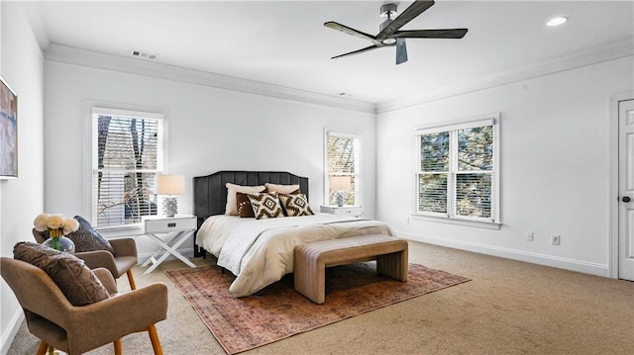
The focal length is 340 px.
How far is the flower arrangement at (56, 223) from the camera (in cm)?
232.4
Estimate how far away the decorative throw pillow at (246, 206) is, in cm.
459.8
